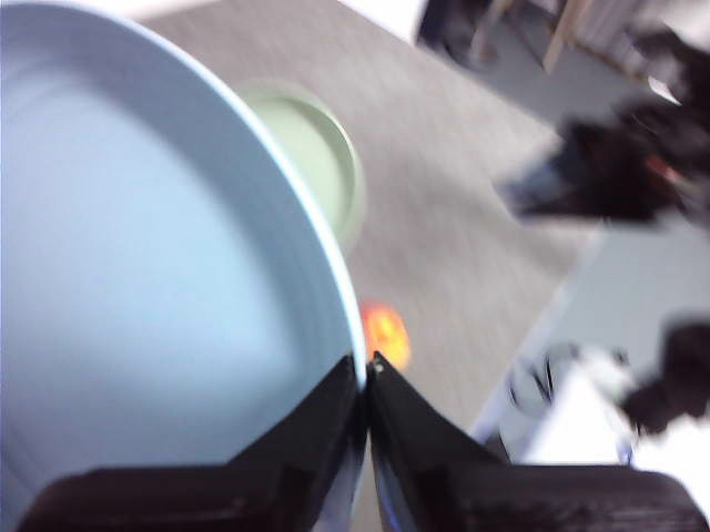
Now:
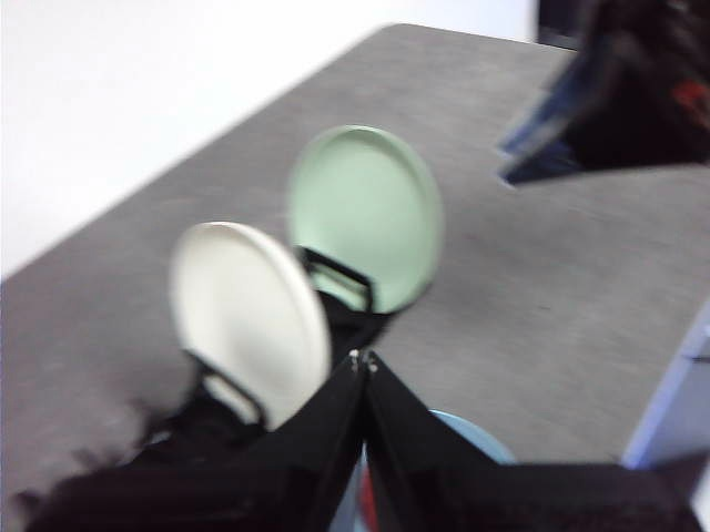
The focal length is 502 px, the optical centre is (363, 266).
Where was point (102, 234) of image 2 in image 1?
out of view
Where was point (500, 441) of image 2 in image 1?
hidden
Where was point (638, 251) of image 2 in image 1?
[495, 269]
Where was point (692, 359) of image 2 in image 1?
[523, 369]
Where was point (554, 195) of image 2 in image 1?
[436, 202]
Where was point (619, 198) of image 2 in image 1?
[486, 219]
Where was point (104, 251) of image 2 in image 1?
out of view
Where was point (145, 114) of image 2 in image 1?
out of view
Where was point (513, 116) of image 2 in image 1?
[409, 115]
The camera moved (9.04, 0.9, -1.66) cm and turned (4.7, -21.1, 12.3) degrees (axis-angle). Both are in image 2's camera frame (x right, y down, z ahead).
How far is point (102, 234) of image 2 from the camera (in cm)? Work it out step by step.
Same point in image 1: out of view, so can't triangulate
Depth by eye ≈ 77.0 cm
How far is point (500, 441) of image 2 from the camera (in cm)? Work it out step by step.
Same point in image 1: hidden, so can't triangulate
Depth by eye ≈ 45.3 cm
